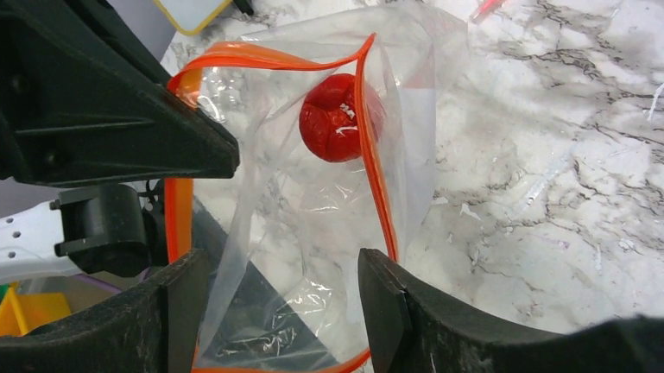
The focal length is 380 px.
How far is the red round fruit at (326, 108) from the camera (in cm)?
25.6
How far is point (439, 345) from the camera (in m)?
0.069
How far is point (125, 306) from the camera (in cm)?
8.7
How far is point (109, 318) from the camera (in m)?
0.080
